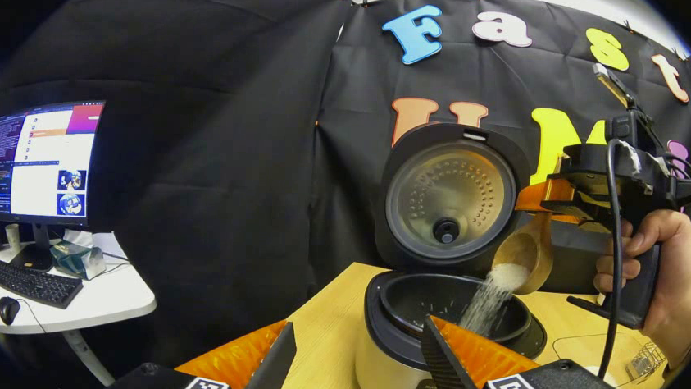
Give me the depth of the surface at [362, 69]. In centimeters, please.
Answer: 85.7 centimeters
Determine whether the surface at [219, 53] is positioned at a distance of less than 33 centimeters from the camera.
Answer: No
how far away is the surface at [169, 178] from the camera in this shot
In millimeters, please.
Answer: 589 millimeters
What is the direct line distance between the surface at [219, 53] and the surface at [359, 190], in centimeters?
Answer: 67.9 centimeters
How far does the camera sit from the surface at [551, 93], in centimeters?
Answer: 52.3 centimeters
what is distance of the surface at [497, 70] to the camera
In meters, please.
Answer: 0.627 meters
